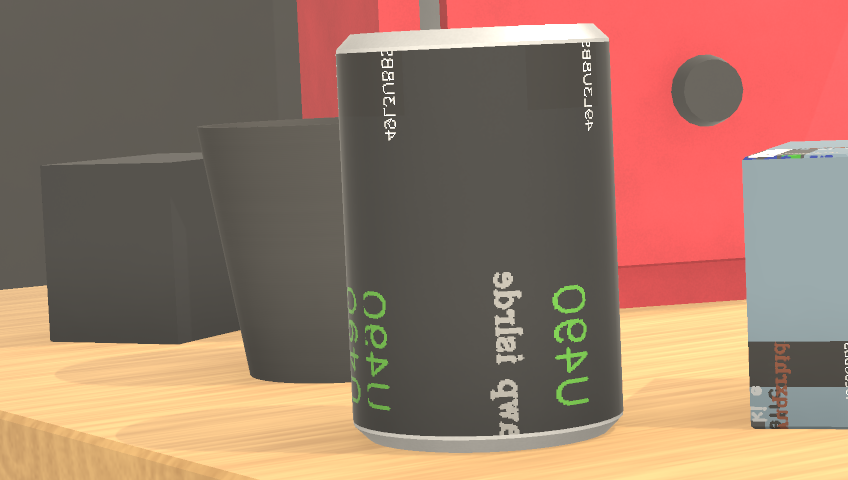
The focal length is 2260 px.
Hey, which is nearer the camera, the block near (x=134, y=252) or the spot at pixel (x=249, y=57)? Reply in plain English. The block near (x=134, y=252) sits closer.
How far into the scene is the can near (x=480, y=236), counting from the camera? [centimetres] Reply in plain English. 57.9 cm.
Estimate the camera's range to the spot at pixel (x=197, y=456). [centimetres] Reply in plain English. Maybe 60.1 cm.
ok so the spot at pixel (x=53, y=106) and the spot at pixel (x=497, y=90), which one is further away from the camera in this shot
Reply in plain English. My answer is the spot at pixel (x=53, y=106).
